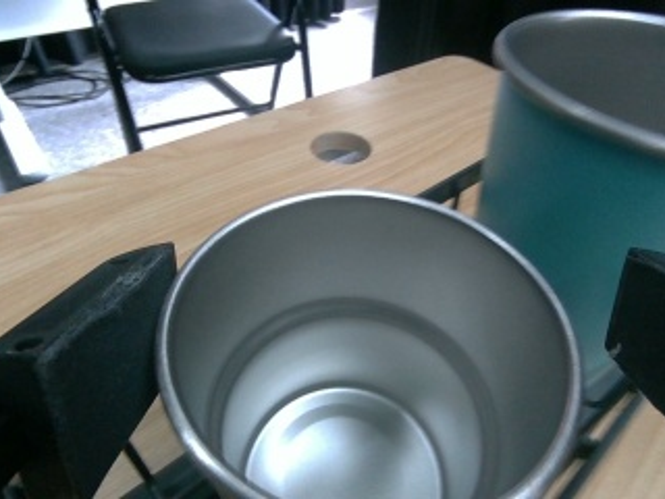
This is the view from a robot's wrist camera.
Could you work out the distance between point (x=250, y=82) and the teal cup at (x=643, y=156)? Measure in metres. The estimated distance from the teal cup at (x=643, y=156) to point (x=250, y=82) is 1.819 meters.
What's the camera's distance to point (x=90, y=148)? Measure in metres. The camera sees point (x=90, y=148) at a depth of 1.438 meters.
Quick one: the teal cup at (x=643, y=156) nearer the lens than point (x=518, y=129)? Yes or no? yes
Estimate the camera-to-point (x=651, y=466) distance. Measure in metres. The camera sees point (x=651, y=466) at a depth of 0.191 meters.
